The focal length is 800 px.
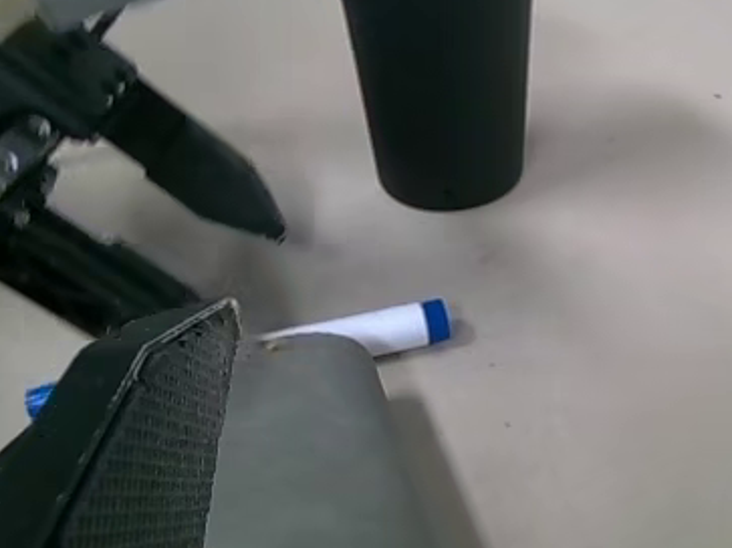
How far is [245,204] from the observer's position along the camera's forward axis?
270mm

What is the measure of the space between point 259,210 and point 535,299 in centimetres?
9.6

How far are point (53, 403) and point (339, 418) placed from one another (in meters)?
0.115

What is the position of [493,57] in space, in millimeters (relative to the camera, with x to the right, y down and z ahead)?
(43, -74, 269)

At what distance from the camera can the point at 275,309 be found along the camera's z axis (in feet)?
0.896

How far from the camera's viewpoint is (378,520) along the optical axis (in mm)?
161

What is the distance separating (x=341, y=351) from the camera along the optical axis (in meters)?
0.201

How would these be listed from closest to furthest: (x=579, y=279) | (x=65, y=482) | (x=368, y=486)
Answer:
(x=65, y=482) → (x=368, y=486) → (x=579, y=279)

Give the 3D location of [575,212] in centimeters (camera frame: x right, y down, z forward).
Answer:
(7.9, -2.3, 29.5)

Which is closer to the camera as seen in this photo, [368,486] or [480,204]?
[368,486]

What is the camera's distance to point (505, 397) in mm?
224

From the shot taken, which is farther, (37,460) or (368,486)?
(368,486)

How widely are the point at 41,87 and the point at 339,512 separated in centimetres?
13.3

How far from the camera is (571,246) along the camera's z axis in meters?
0.278

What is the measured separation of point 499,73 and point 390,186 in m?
0.061

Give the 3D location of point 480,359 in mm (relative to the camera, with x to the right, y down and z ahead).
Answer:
(35, 26, 237)

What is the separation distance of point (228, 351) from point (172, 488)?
2.5 cm

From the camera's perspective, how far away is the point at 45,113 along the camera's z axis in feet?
0.690

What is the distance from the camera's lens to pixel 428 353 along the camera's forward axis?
24.2cm

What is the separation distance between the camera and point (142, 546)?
0.242 feet

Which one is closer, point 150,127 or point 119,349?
point 119,349

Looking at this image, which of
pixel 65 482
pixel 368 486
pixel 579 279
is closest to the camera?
pixel 65 482

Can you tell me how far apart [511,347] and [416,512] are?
0.087 metres
